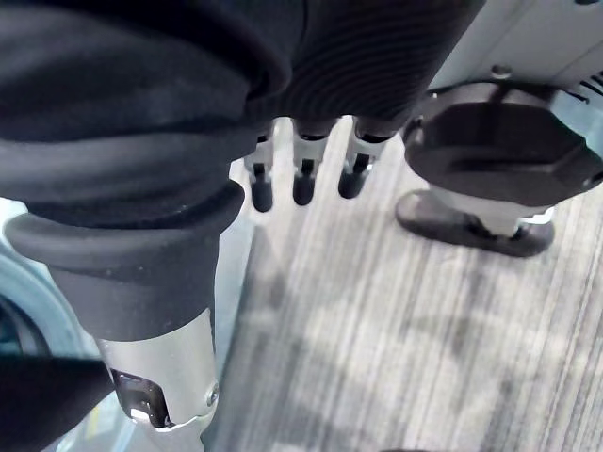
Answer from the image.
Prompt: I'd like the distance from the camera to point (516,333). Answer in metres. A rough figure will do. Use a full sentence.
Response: In this image, the depth of point (516,333) is roughly 0.38 m.

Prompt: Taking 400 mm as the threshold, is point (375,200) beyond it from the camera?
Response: yep

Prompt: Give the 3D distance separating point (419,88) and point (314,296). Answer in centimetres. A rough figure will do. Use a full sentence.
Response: distance from point (419,88) to point (314,296) is roughly 45 cm

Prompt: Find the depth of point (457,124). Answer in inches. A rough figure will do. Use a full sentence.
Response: Relative to the camera, point (457,124) sits at a depth of 6 in.

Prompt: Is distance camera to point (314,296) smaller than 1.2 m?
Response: yep

